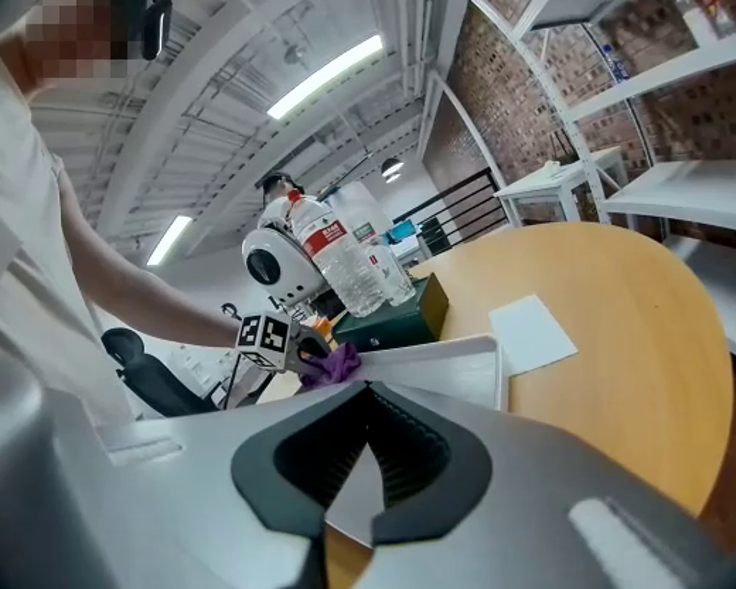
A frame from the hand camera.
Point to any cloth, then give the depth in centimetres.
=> 334,366, 39.7 centimetres
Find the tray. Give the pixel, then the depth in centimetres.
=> 446,374, 27.0 centimetres
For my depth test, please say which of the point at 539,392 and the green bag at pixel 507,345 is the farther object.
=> not in frame
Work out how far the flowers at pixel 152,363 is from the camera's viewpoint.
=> flowers not found
